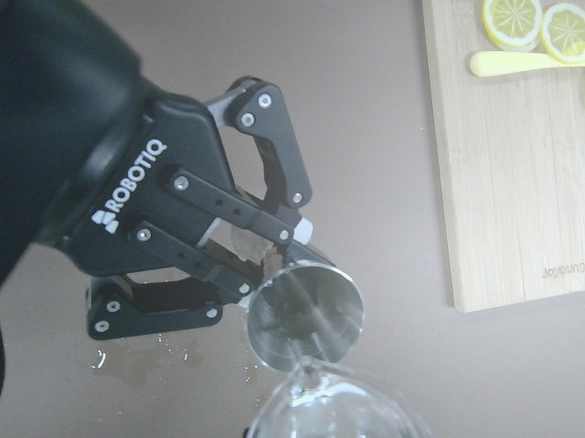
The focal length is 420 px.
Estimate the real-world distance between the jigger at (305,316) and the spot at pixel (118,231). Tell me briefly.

roughly 8.9 centimeters

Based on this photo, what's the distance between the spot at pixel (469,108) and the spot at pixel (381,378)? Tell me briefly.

Roughly 26.4 centimeters in a straight line.

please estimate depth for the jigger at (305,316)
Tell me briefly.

About 19.3 centimeters.

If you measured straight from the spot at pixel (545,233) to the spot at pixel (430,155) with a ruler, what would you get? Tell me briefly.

About 13.4 centimeters apart.

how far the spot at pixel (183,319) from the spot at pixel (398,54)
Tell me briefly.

31.5 centimeters or so.

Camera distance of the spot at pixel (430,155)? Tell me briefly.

Depth: 39.9 centimeters.

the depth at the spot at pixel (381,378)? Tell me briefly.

Close to 39.9 centimeters.

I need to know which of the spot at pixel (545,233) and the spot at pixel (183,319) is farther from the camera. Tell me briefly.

Looks like the spot at pixel (545,233).

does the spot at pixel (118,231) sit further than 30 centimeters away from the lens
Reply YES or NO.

NO

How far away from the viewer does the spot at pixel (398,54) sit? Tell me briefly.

39.0 centimeters from the camera.

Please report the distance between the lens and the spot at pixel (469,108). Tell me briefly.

Roughly 38.7 centimeters from the viewpoint.

